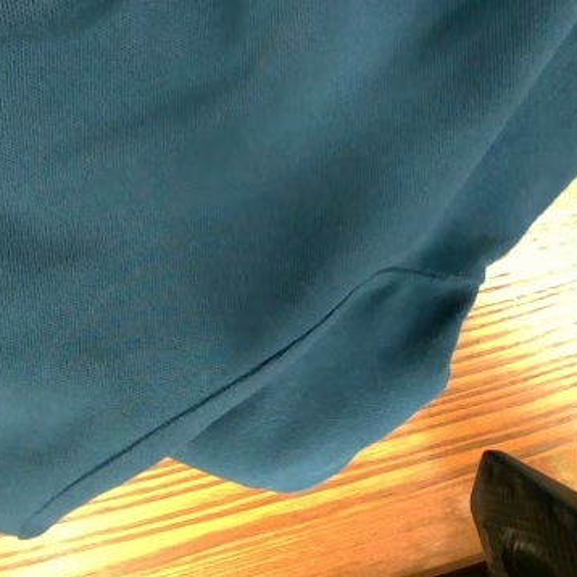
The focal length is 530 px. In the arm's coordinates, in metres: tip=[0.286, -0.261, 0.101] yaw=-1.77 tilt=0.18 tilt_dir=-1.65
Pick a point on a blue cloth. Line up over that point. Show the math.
Blue cloth: pixel (112, 228)
Spot straight below the gripper: (169, 263)
Gap right in the image ≈ -0.020 m
Gap up in the image ≈ 0.014 m
Image right, in the arm's axes = (cos(yaw), sin(yaw)) = (cos(-1.77), sin(-1.77)) = (-0.198, -0.980)
Image up, in the arm's axes = (-sin(yaw), cos(yaw)) = (0.980, -0.198)
Move = gap right · image right + gap up · image up = -0.020 · (-0.198, -0.980) + 0.014 · (0.980, -0.198) = (0.018, 0.017) m
Goal = tip + move = (0.286, -0.261) + (0.018, 0.017) = (0.304, -0.244) m
Distance to move = √(0.018² + 0.017²) = 0.025 m
Lined up before moving (within 0.02 m)? 0.025 ≥ 0.02, so no
